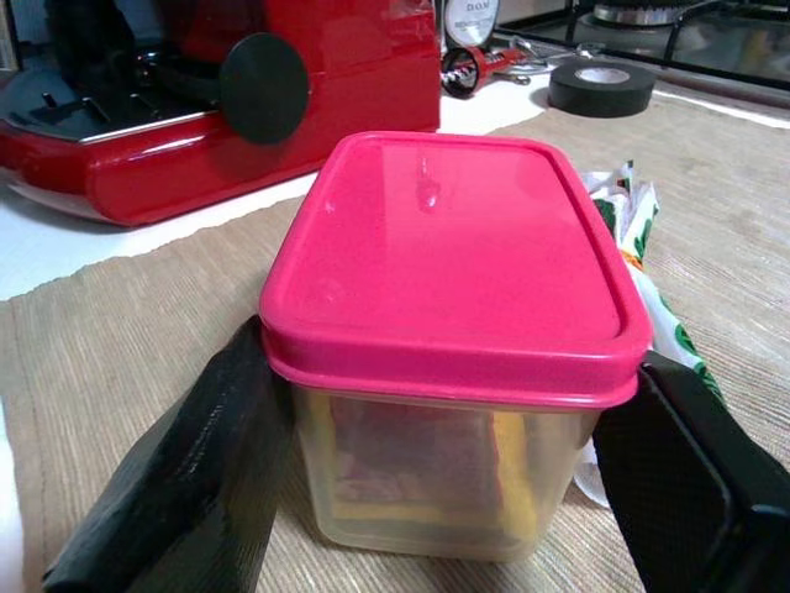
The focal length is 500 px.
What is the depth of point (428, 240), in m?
0.10
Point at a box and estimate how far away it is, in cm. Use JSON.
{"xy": [457, 324], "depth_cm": 7.5}
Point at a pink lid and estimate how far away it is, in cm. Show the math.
Pixel: (448, 266)
Endpoints: (279, 253), (631, 281)
Size in pixels = √((631 - 279)² + (281 - 253)²) = 353 px
Actual size ≈ 6.2 cm
Distance from the camera = focal length · actual size / size in pixels = 500 · 6.2 / 353 = 8.8 cm
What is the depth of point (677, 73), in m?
0.38
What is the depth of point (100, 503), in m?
0.06
